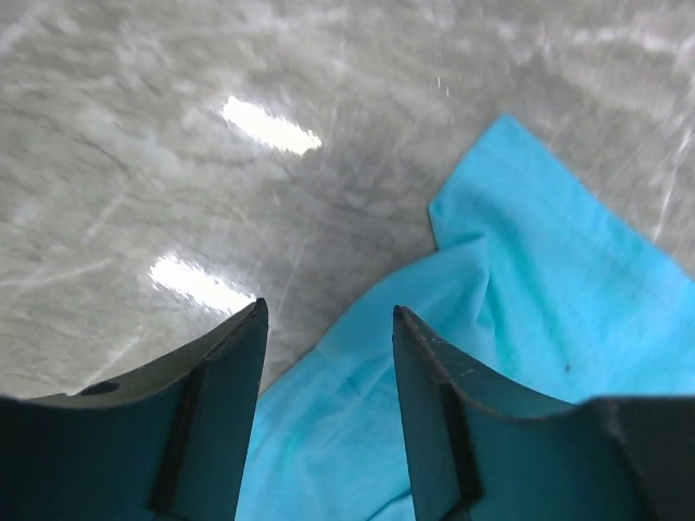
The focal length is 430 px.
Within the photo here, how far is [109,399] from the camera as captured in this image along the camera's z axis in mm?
65

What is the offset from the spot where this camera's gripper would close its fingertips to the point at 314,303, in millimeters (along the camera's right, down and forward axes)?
(-10, 2, 61)

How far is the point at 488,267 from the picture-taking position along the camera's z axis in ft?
0.680

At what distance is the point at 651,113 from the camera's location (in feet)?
0.662

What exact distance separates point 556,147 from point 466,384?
165 millimetres

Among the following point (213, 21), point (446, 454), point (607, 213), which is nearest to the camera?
point (446, 454)

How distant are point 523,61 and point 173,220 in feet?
0.583

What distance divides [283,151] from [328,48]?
49 millimetres

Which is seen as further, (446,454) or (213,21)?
(213,21)

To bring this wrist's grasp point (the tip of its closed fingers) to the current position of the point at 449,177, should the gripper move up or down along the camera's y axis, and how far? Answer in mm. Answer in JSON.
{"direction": "up", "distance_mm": 58}

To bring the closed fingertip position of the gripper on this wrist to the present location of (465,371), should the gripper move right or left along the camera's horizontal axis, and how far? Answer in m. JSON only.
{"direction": "right", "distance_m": 0.031}

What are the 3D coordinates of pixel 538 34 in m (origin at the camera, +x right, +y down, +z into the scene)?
(0.087, -0.104, 0.191)

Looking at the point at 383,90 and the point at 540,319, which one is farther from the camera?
the point at 540,319

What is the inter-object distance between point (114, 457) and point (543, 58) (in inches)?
8.63

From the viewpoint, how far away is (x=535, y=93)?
0.644 ft

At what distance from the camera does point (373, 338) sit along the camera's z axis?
21.3 centimetres

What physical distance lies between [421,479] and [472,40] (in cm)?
18.1

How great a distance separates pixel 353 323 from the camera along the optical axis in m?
0.212

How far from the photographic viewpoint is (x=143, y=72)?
0.183 meters

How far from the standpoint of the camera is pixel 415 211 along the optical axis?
0.204 meters

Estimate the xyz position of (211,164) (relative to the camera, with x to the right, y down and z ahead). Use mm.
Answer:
(-61, -45, 193)

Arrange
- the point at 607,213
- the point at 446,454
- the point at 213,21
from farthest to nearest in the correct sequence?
the point at 607,213, the point at 213,21, the point at 446,454

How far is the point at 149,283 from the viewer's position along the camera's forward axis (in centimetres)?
20.3

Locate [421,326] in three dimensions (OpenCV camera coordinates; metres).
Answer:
(0.022, 0.018, 0.122)

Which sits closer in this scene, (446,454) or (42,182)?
(446,454)

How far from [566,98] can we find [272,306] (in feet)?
0.563

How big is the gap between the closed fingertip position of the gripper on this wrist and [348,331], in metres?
0.066
